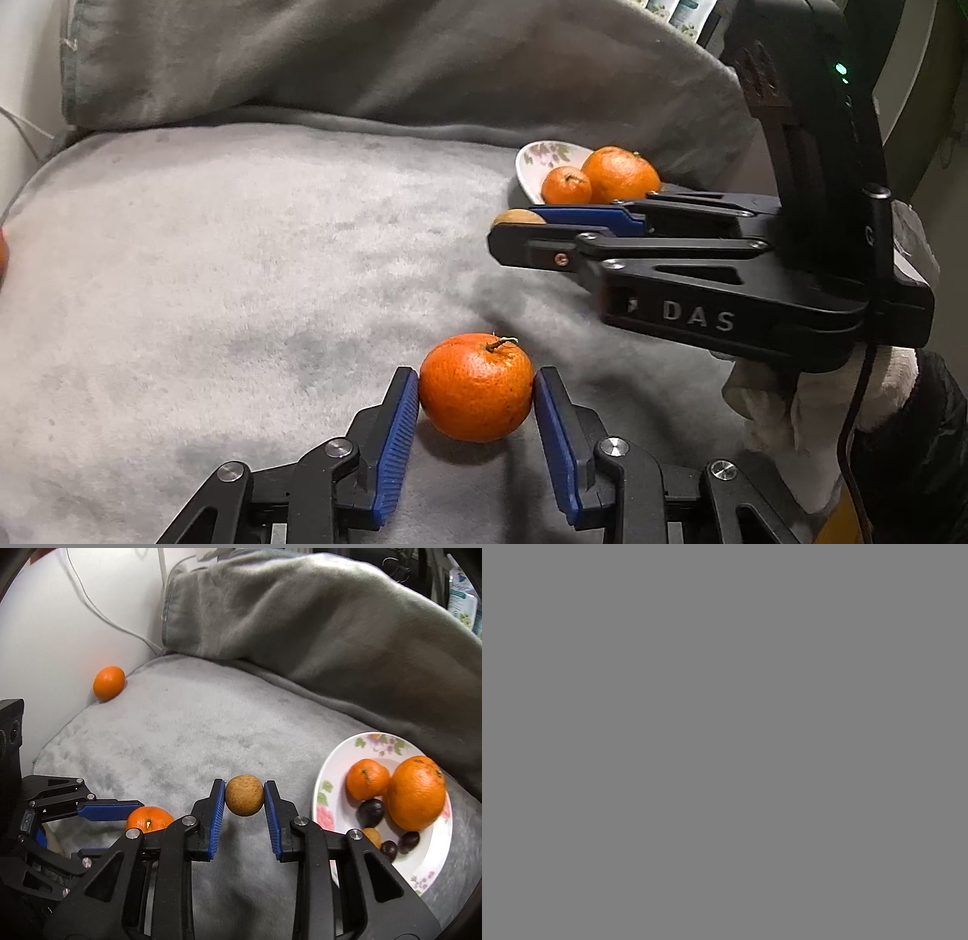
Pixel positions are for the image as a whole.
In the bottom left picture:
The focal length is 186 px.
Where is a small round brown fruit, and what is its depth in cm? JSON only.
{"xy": [245, 795], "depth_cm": 11.0}
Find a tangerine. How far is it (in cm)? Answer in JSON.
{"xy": [367, 779], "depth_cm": 12.3}
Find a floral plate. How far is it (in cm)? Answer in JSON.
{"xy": [337, 759], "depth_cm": 15.4}
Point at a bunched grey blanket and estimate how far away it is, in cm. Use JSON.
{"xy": [301, 623], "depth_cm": 19.9}
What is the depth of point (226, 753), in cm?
20.0
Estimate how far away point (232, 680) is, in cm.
29.3
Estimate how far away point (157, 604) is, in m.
0.320
